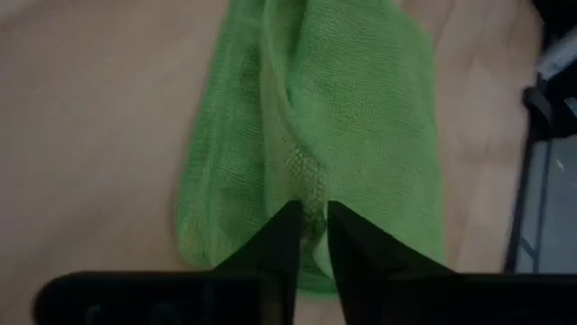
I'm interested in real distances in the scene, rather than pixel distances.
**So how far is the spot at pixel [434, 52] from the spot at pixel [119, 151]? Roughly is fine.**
25 centimetres

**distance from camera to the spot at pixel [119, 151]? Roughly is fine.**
12 centimetres

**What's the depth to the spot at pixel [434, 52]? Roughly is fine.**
25 centimetres

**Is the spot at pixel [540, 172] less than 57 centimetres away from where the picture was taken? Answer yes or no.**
yes

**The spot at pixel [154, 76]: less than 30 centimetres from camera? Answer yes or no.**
yes

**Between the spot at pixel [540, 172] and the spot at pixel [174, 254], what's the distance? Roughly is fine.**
37 centimetres

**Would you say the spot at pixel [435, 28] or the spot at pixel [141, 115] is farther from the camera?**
the spot at pixel [435, 28]

